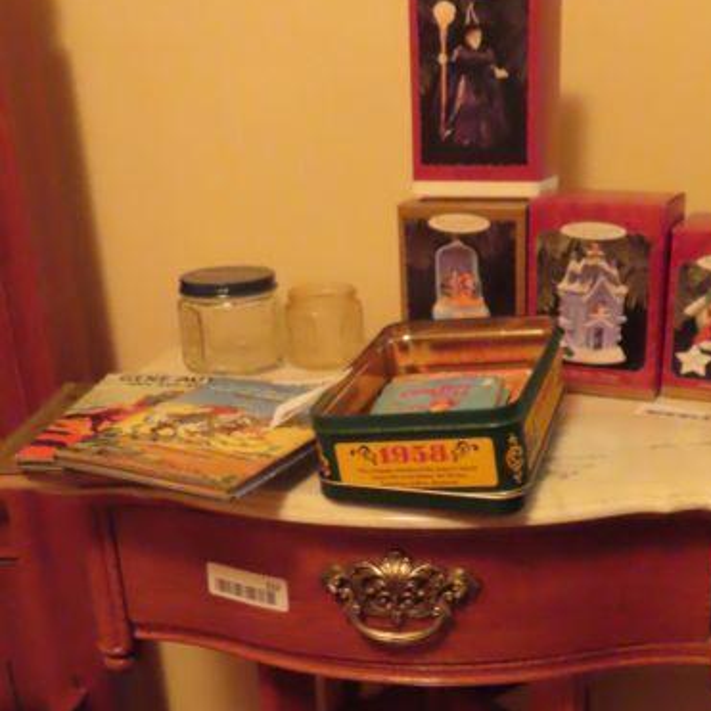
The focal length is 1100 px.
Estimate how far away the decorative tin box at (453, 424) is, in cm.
73.9
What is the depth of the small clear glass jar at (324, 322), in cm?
103.5
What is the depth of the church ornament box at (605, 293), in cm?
92.7
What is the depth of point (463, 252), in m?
0.941
